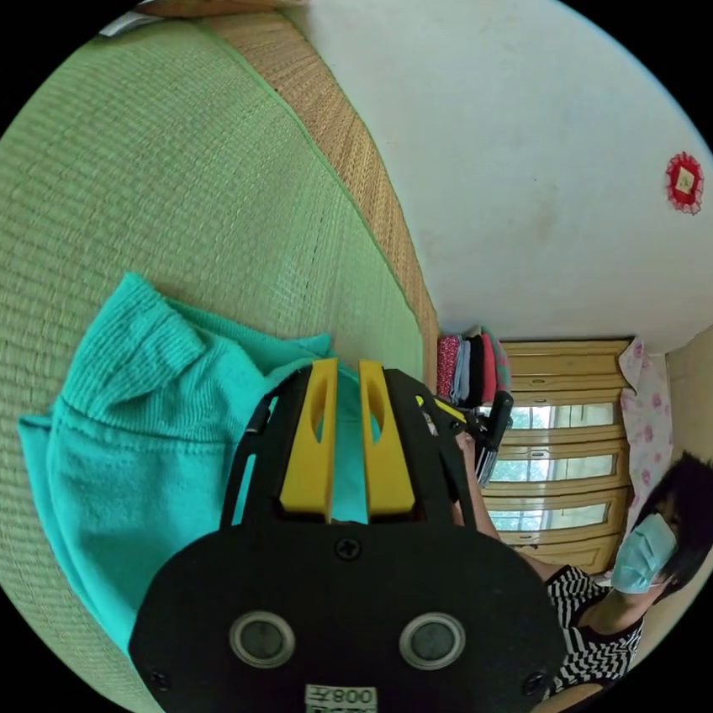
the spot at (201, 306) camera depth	13.0 centimetres.
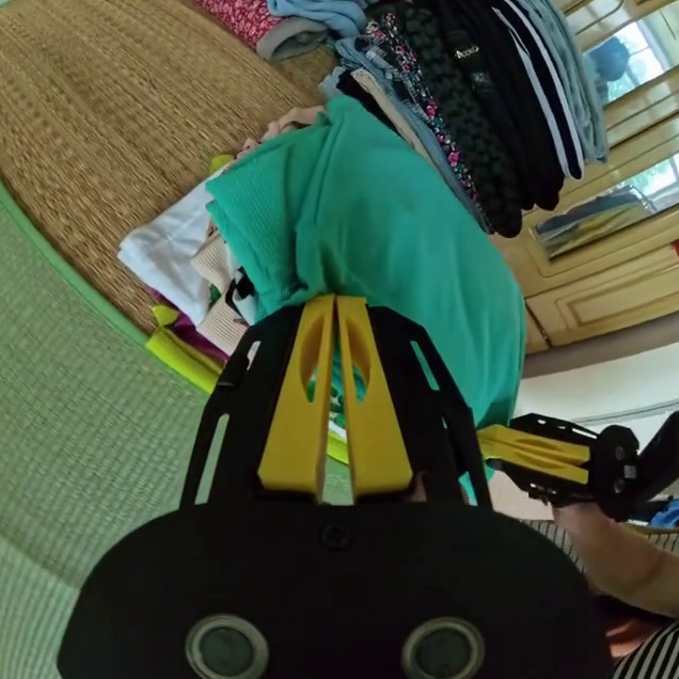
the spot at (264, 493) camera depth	6.5 centimetres.
